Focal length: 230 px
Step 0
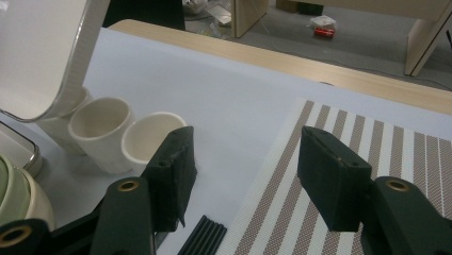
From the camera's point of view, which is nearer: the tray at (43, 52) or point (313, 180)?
Point (313, 180).
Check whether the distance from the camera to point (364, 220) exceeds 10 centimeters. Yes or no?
No.
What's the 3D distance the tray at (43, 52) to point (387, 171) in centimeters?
About 36.5 centimeters.
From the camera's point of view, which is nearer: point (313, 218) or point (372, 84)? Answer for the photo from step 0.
Point (313, 218).
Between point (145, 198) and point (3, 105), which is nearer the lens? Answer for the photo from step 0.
Point (145, 198).
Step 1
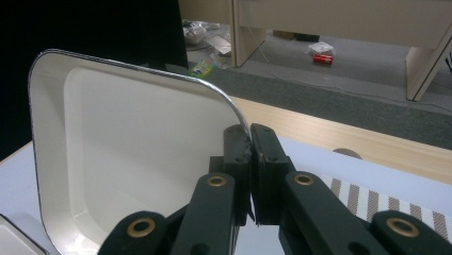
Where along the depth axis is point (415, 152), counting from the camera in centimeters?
About 36.1 centimeters.
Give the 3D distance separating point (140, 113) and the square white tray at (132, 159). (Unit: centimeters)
About 3.9 centimeters.
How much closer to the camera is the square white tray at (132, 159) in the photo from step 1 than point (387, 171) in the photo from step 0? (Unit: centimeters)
8.0 centimeters.
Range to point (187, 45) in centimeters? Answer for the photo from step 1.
About 223.9 centimeters.
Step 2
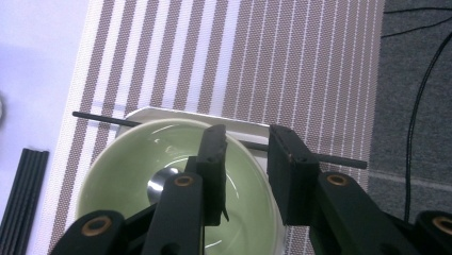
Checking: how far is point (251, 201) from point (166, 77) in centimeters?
About 13.3 centimeters.
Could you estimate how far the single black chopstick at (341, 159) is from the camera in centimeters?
About 17.3 centimeters.
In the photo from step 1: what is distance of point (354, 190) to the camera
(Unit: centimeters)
About 30.1 centimeters.
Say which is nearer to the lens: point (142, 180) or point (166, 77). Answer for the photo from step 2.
Point (142, 180).
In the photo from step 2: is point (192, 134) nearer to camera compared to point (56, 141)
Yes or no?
Yes.
